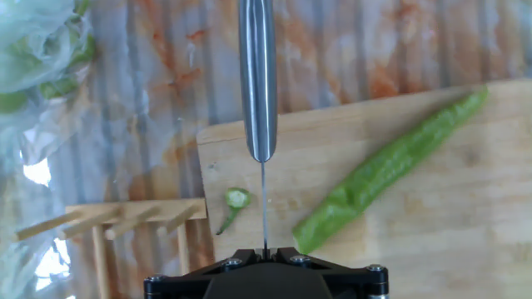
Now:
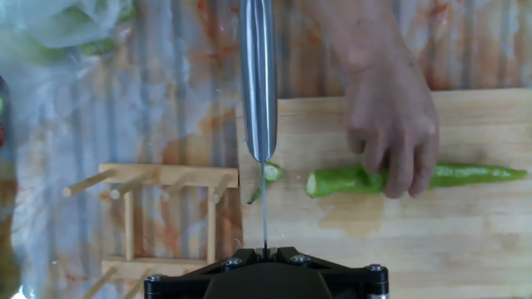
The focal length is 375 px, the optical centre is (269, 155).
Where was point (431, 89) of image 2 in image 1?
[407, 93]
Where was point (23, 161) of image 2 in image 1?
out of view
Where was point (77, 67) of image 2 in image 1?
[38, 111]
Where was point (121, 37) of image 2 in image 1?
[79, 76]
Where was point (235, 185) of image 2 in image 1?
[204, 215]
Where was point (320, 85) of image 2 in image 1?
[285, 101]
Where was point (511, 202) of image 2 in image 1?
[516, 208]
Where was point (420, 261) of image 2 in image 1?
[419, 286]
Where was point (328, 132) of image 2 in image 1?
[296, 149]
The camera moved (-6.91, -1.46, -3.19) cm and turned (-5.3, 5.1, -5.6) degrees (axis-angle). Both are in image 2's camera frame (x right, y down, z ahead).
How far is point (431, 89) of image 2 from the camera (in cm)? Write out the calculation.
Match in image 1: (407, 93)
Lens distortion: small
Without the rotation = (407, 93) rotated by (5.3, -5.1, 5.6) degrees = (379, 71)
Shift in x = 379 − 431 = -52 px
Pixels from centre = 379 − 269 = 110 px
Depth = (focal length × move right − pixels from centre × move ahead) ÷ shift = (375 × (-6.91) − 110 × (-3.19)) ÷ (-52) = (-2591.25 − (-350.9)) ÷ (-52) = -2240.35 ÷ (-52) = 43.1 cm
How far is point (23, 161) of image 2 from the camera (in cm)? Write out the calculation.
Match in image 1: out of view, so can't triangulate
Estimated depth ≈ 44.3 cm
